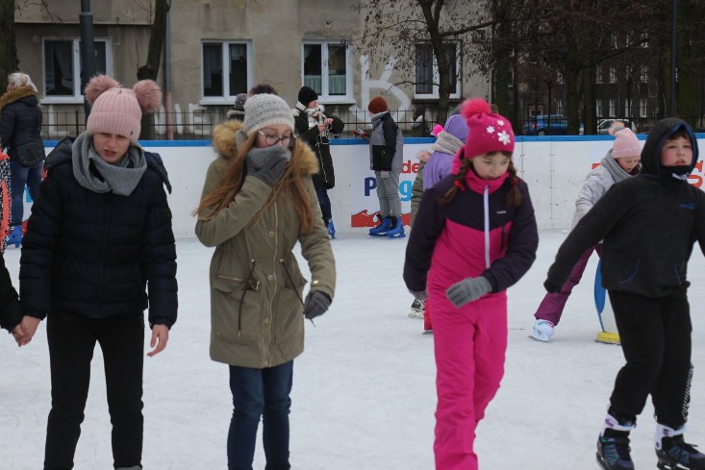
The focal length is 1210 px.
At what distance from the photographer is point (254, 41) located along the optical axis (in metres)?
29.0

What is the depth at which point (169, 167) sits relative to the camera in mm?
14213

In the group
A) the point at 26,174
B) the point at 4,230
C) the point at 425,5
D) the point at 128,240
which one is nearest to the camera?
the point at 128,240

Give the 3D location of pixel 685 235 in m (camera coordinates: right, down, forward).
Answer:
(1.31, 0.00, 4.71)

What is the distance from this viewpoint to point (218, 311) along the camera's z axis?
4.27 m

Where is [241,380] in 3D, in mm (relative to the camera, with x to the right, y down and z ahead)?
(-386, 506, 4207)

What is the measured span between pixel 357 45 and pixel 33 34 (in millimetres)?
7647

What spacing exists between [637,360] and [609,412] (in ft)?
0.91

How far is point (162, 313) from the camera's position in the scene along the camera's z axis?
14.0ft

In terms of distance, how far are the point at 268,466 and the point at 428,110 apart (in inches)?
1022

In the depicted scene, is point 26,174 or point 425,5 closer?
point 26,174

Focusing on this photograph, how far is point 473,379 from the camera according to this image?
178 inches

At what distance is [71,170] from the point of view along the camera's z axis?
13.7ft

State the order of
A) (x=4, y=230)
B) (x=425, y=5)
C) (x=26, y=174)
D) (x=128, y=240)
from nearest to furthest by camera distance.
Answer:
(x=128, y=240) → (x=4, y=230) → (x=26, y=174) → (x=425, y=5)

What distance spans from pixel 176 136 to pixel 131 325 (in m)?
13.5

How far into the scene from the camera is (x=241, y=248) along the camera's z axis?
4246mm

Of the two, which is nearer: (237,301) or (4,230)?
(237,301)

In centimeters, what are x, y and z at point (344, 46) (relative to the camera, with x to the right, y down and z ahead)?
(-19, -458, 2933)

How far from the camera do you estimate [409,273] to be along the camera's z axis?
4.63 metres

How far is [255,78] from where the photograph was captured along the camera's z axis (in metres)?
29.3

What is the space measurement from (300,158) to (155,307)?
0.74m

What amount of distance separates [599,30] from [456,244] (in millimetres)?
19765
